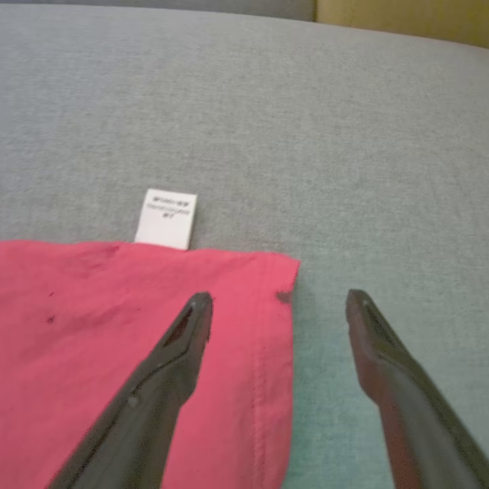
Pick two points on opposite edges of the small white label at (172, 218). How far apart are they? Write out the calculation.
Real size ≈ 2.9 cm
Edges: (140, 214), (193, 222)
Size in pixels = √((193 - 140)² + (222 - 214)²) = 54 px
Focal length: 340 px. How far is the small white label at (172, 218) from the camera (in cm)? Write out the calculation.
Distance = focal length × real size / size in pixels = 340 × 2.9 / 54 = 18.3 cm
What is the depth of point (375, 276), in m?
0.183
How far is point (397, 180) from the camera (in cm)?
20.7
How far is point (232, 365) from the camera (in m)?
0.146
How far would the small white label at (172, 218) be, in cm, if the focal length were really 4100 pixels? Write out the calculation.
Distance = focal length × real size / size in pixels = 4100 × 2.9 / 54 = 220.2 cm
